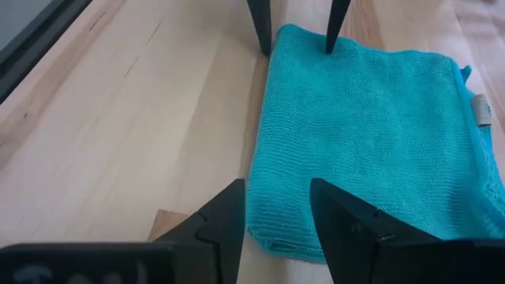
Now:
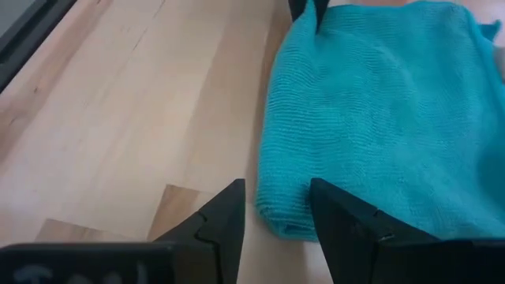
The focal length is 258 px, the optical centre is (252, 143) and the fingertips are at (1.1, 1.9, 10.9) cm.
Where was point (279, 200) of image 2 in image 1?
[267, 219]
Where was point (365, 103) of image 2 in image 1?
[351, 135]
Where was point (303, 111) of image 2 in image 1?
[293, 138]
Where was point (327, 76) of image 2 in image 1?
[316, 107]
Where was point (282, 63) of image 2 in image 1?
[274, 91]
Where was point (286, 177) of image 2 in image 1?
[274, 197]
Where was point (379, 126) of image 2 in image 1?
[362, 157]
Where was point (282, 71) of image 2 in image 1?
[275, 99]
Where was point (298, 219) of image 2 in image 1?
[284, 238]
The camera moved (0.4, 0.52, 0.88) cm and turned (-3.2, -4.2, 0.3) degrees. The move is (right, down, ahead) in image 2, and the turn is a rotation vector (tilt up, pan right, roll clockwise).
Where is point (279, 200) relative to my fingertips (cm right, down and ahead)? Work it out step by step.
In image 1: (267, 219)
Lens distortion: small
With the camera's turn undone = (267, 219) rotated by (3.2, 4.2, -0.3) degrees = (286, 204)
Shift in x = 286 − 279 = 7 px, too small to triangulate
Depth ≈ 11.0 cm
Right of the camera = (x − centre x) × depth ÷ focal length = (279 − 252) × 11.0 ÷ 258 = 1.2 cm
Down from the camera = (y − centre y) × depth ÷ focal length = (200 − 143) × 11.0 ÷ 258 = 2.4 cm
From the fingertips = (right, down, depth) − fingertips = (1.2, 2.4, 11.0) − (1.1, 1.9, 10.9) = (0.1, 0.5, 0.1) cm
Between the fingers? yes
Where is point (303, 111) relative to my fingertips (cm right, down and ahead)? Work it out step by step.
In image 1: (293, 138)
Lens distortion: small
With the camera's turn undone = (293, 138) rotated by (3.2, 4.2, -0.3) degrees = (313, 123)
Shift in y = 123 − 111 = 12 px
Pixels from centre = 123 − 143 = -20 px
Depth = (focal length × move down − pixels from centre × move ahead) ÷ shift = (258 × 0.52 − (-20) × 0.88) ÷ 12 = (134.16 − (-17.6)) ÷ 12 = 151.76 ÷ 12 = 12.6 cm
Right of the camera = (x − centre x) × depth ÷ focal length = (303 − 252) × 12.6 ÷ 258 = 2.5 cm
Down from the camera = (y − centre y) × depth ÷ focal length = (111 − 143) × 12.6 ÷ 258 = -1.6 cm
From the fingertips = (right, down, depth) − fingertips = (2.5, -1.6, 12.6) − (1.1, 1.9, 10.9) = (1.4, -3.5, 1.7) cm
Between the fingers? no
